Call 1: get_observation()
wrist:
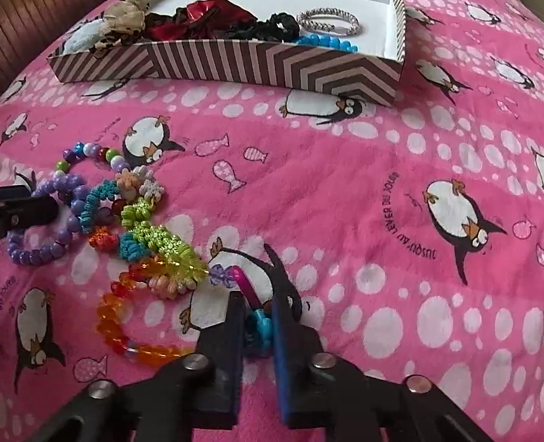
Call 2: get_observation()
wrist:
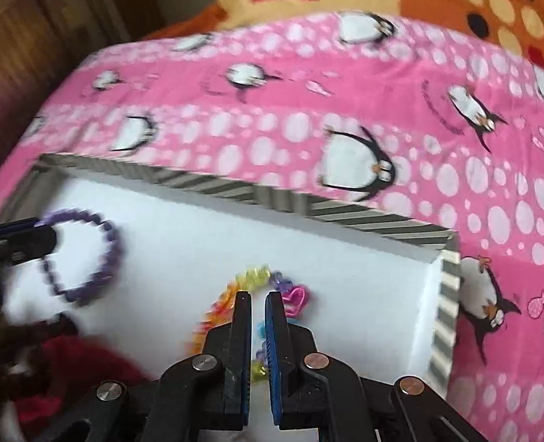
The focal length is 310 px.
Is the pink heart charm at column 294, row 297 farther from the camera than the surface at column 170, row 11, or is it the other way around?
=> The surface at column 170, row 11
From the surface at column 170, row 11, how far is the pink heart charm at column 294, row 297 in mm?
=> 696mm
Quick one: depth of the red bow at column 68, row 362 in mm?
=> 125mm
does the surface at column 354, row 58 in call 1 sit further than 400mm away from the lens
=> Nope
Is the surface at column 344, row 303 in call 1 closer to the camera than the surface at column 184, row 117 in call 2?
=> Yep
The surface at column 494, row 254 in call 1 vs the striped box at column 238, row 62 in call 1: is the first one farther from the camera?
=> Nope
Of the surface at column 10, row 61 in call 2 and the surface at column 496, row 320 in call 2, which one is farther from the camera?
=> The surface at column 10, row 61 in call 2
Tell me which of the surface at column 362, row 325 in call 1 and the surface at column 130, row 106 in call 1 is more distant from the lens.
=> The surface at column 130, row 106 in call 1
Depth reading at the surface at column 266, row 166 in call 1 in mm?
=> 163mm
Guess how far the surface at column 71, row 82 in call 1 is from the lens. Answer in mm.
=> 243mm
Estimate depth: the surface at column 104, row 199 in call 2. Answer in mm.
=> 216mm
